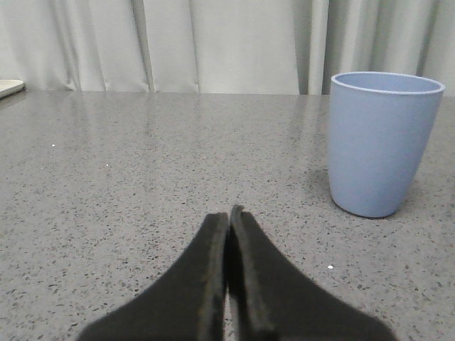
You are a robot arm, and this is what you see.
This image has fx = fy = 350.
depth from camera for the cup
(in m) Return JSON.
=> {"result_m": 0.236}
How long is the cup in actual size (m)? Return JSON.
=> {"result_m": 0.120}
